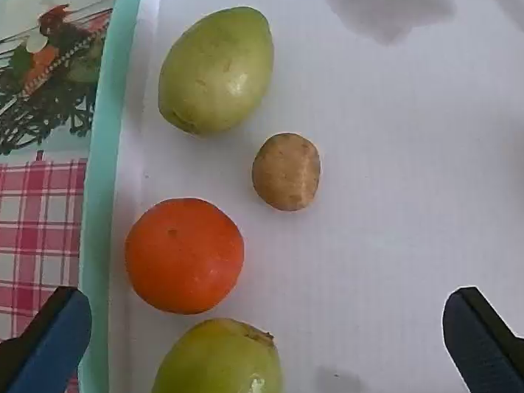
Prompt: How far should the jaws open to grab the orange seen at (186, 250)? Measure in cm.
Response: Looks like 3.9 cm.

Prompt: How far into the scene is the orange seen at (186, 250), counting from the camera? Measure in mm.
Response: 137 mm.

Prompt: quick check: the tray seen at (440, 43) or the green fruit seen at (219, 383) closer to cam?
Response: The closer one is the green fruit.

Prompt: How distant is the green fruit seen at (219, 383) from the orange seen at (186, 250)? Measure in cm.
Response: approx 4.2 cm

